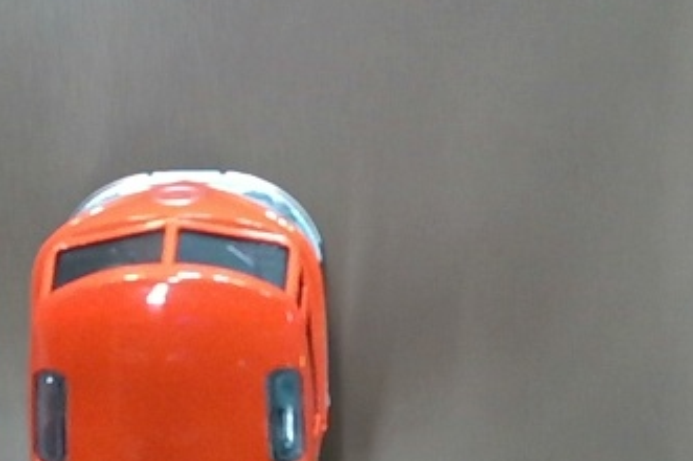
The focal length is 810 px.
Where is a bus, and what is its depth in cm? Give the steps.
Pixel: (179, 392)
Endpoints: (32, 448), (319, 448)
Size in pixels = 319 - 32 = 287 px
Physical size ≈ 4.3 cm
Distance = focal length · physical size / size in pixels = 810 · 4.3 / 287 = 12.1 cm
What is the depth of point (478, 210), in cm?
16.5
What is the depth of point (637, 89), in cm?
16.2
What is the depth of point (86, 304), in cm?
11.5
